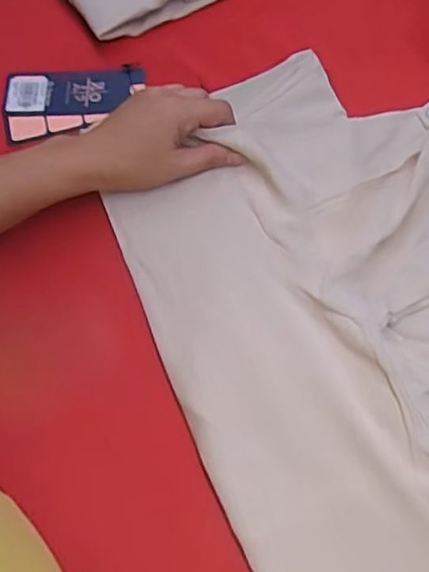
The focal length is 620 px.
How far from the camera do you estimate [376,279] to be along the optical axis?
417 millimetres

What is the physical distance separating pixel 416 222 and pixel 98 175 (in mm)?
231

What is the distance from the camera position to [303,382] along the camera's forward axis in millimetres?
395

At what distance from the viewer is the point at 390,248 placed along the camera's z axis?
43.0 cm

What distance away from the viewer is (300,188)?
0.46 metres

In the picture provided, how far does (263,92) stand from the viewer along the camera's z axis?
494mm

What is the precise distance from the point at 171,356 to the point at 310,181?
167mm

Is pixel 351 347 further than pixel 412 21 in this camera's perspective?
No

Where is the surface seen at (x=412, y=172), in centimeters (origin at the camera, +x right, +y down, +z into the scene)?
(14.9, -8.6, 45.5)

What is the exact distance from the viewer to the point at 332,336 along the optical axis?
0.40 m

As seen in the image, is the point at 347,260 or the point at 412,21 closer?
the point at 347,260

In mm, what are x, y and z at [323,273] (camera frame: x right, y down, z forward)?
(74, -9, 418)

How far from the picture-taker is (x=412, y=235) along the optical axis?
437 mm

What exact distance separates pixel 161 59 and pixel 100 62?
0.05 metres

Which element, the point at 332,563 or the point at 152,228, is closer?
the point at 332,563

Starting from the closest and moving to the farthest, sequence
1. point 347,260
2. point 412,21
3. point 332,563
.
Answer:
point 332,563, point 347,260, point 412,21

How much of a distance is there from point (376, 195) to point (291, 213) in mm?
64

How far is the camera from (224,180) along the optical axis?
0.46m

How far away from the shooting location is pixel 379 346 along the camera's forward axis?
1.287ft

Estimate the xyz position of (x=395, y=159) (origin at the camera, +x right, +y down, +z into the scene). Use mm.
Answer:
(139, -97, 463)

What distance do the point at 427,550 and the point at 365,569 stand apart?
0.04 m

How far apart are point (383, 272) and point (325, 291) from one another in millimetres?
45

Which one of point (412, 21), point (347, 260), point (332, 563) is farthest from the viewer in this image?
point (412, 21)
